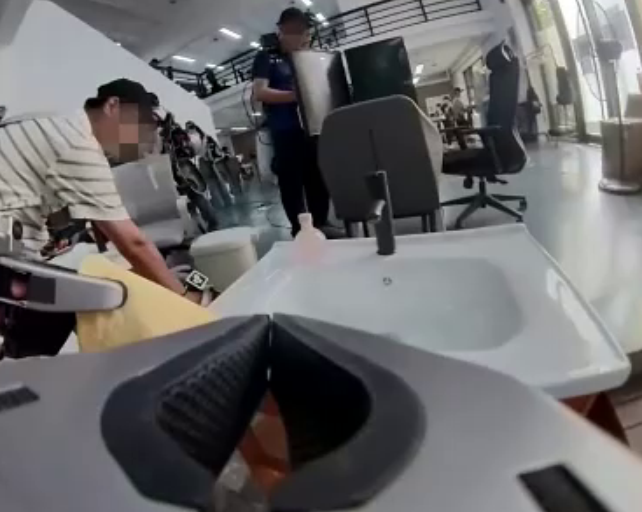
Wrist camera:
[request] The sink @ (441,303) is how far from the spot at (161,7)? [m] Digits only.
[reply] 7.997
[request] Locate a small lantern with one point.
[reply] Not in frame
